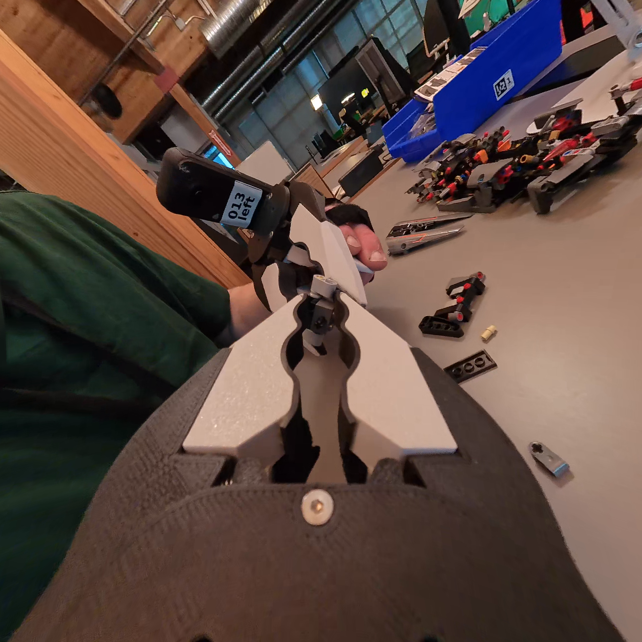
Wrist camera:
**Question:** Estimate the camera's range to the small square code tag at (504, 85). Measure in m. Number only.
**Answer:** 0.509

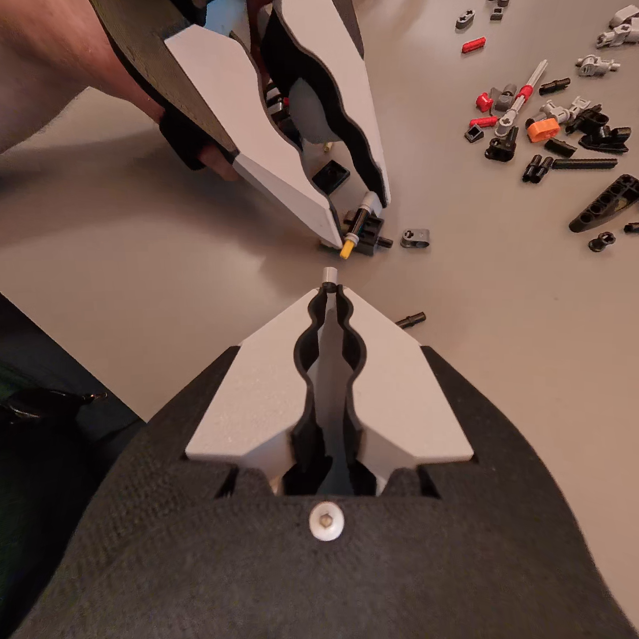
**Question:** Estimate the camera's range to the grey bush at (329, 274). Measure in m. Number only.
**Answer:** 0.143

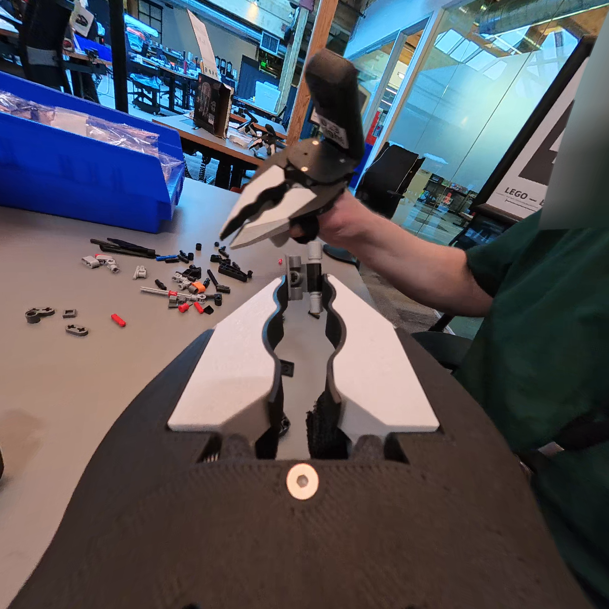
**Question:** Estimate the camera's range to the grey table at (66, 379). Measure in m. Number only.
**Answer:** 0.178

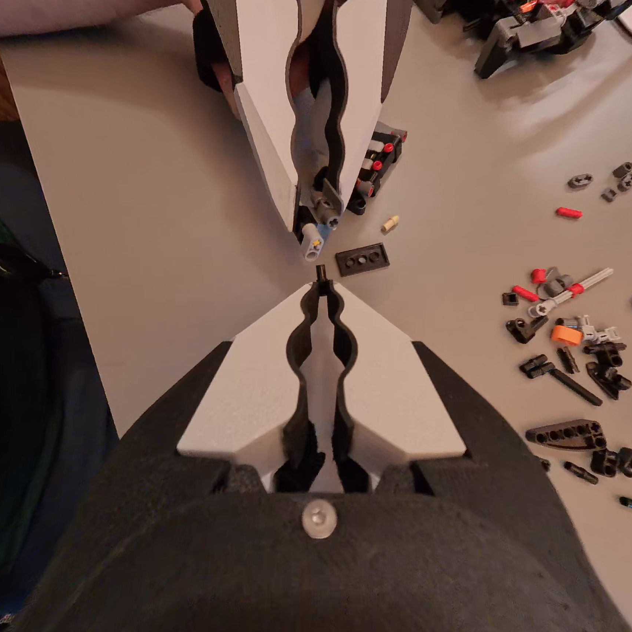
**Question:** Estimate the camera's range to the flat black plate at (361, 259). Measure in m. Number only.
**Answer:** 0.193

